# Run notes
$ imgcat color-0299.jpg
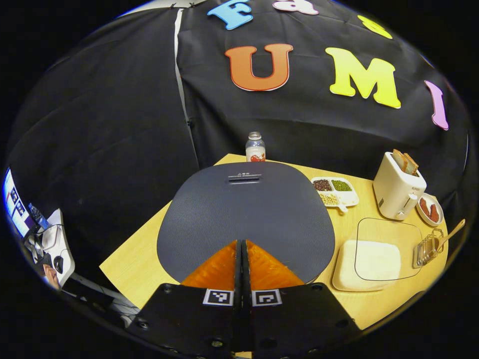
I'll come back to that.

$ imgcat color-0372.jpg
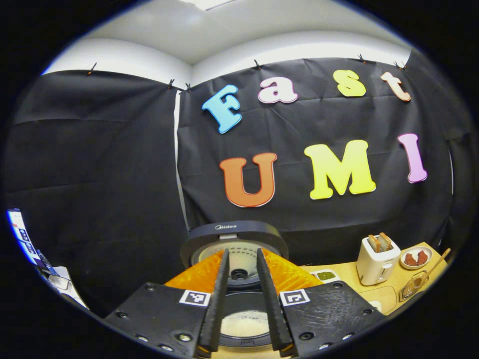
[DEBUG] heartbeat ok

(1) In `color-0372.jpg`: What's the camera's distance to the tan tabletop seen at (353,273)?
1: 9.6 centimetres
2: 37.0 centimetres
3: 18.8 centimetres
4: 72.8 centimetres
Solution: 2
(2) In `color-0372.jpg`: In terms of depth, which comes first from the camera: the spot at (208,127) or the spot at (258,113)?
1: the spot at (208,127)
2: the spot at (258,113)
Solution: 2
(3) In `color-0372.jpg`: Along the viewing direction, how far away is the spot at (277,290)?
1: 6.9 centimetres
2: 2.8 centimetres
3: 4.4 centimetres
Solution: 1
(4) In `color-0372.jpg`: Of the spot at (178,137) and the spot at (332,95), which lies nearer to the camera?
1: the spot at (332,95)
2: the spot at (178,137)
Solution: 1
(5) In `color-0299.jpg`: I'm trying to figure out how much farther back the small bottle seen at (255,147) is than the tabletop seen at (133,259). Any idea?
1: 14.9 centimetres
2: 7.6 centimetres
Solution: 1
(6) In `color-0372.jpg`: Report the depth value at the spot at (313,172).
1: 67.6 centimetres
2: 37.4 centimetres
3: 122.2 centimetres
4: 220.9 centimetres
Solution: 1
